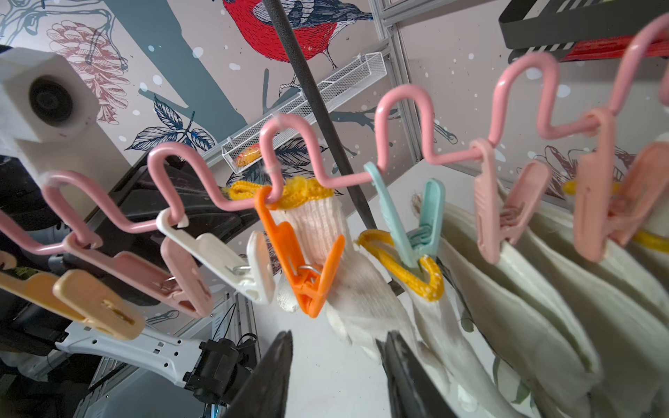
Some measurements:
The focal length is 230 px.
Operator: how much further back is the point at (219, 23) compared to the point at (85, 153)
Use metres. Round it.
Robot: 0.39
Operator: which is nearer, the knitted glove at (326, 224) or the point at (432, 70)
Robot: knitted glove at (326, 224)
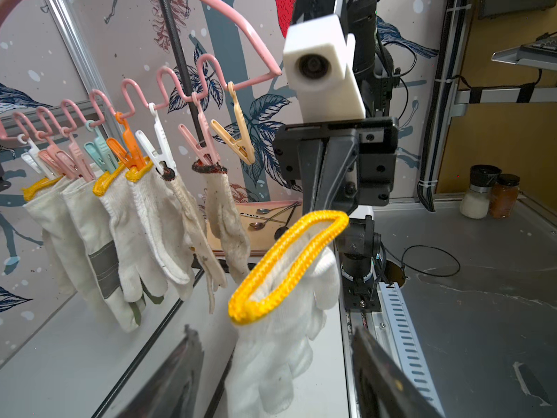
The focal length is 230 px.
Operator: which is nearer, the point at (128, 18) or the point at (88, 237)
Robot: point at (88, 237)
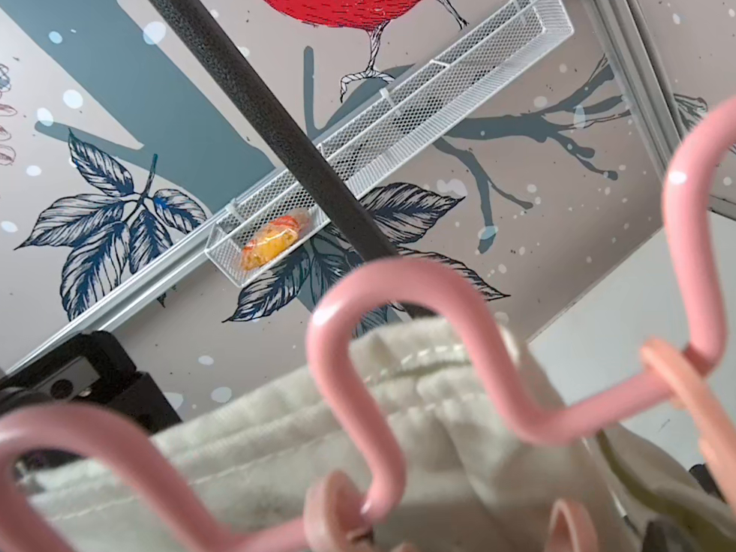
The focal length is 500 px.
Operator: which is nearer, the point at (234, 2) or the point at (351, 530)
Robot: point at (351, 530)
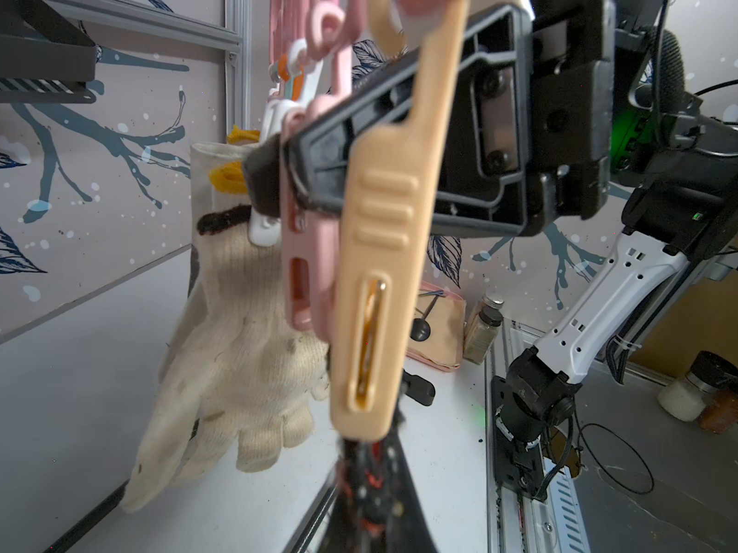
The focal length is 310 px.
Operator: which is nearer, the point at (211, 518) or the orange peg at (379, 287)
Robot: orange peg at (379, 287)
